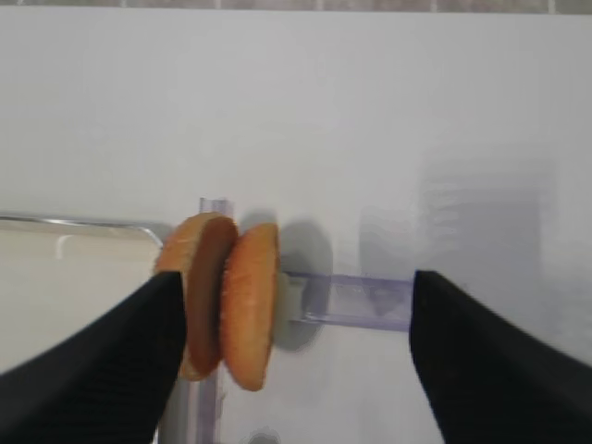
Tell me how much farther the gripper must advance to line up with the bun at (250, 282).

~3.6 in.

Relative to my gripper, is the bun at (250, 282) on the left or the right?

Left.

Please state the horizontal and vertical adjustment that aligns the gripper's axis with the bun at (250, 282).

Left: 0.9 in, down: 2.0 in.

